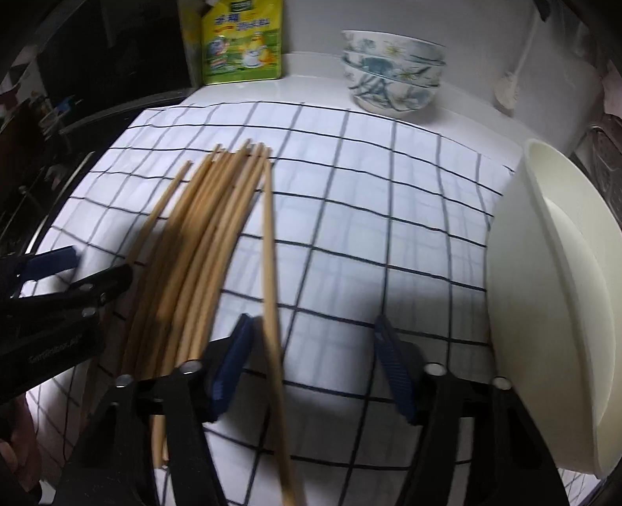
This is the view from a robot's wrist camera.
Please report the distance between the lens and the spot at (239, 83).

The depth is 29.2 centimeters.

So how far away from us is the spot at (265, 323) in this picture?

Looks like 12.1 centimeters.

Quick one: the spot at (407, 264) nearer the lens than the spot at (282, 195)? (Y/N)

Y

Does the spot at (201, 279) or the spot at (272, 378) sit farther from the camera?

The spot at (201, 279) is farther.

